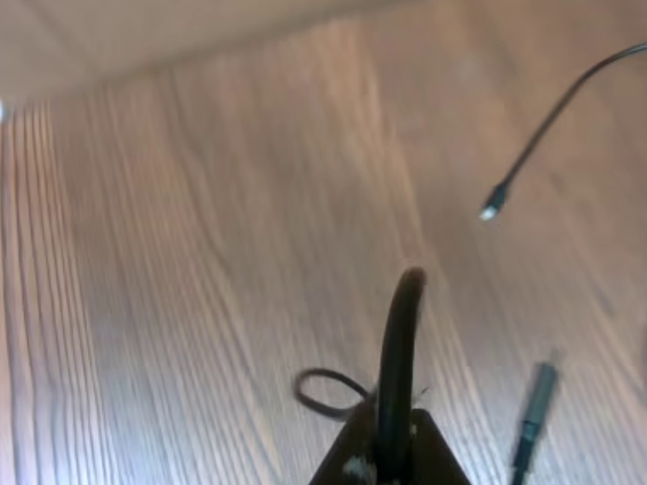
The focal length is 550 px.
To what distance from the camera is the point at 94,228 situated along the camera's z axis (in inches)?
19.16

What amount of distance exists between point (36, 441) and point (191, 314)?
0.488ft

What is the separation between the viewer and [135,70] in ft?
1.69

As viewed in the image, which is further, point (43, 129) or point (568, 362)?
point (43, 129)

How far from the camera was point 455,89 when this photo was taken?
47.5 centimetres

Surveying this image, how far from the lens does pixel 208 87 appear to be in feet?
1.65

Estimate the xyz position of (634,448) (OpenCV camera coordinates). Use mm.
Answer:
(238, 159, 395)

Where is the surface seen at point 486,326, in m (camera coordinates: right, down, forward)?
(0.131, 0.067, 0.429)

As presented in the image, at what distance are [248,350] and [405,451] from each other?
38.5cm

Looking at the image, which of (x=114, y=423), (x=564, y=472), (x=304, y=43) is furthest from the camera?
(x=304, y=43)

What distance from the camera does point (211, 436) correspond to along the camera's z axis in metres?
0.44

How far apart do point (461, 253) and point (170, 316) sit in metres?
0.24

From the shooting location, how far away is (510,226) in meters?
0.44

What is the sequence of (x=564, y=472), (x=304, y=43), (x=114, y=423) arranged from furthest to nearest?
(x=304, y=43) > (x=114, y=423) > (x=564, y=472)

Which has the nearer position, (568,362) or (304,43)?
(568,362)

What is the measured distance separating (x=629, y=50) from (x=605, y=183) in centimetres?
13.2

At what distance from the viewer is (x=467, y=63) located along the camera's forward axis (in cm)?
47.9

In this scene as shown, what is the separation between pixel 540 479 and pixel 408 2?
1.382 ft

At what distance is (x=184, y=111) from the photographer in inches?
19.69

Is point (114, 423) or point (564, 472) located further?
point (114, 423)

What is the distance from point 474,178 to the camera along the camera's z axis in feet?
1.49

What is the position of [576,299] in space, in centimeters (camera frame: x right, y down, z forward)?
(20.5, 4.6, 42.4)

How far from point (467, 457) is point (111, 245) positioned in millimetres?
334
